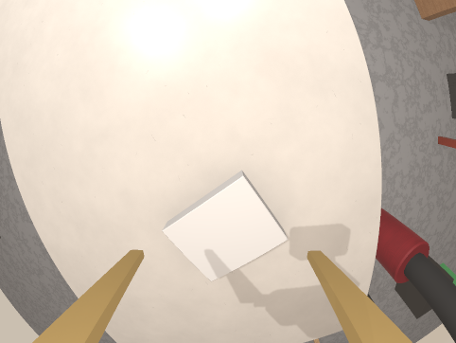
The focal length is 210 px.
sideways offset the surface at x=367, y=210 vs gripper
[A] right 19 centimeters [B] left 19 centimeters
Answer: [A] right 19 centimeters
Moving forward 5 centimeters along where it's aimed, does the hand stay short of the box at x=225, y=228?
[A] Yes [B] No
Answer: [A] Yes
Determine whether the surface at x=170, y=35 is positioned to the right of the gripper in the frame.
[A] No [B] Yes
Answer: [A] No
